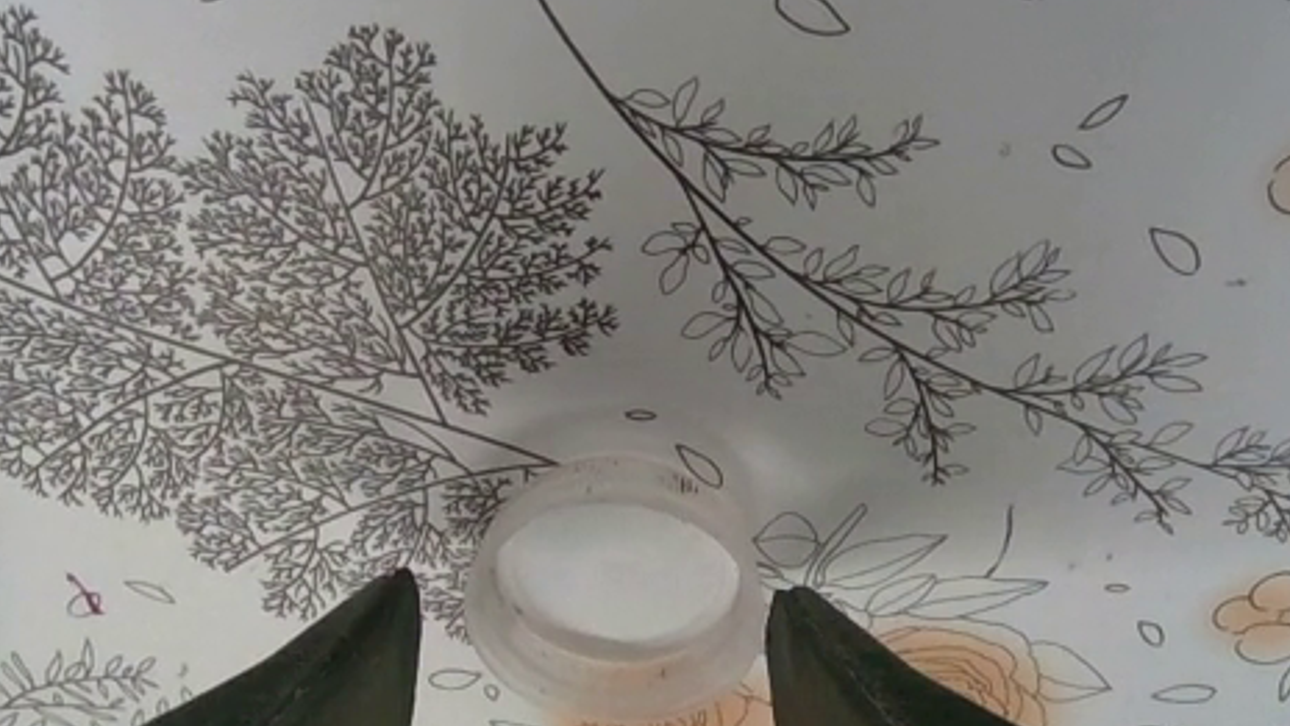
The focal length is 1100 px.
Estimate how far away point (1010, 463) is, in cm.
14.5
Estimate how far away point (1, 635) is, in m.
0.178
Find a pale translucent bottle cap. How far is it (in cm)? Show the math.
Pixel: (618, 571)
Edge pixels: (468, 588), (760, 588)
Size in the image = 760 - 468 = 292 px
Physical size ≈ 4.2 cm
Distance from the camera = focal length * physical size / size in the image = 1100 * 4.2 / 292 = 15.8 cm
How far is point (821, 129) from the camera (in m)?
0.121
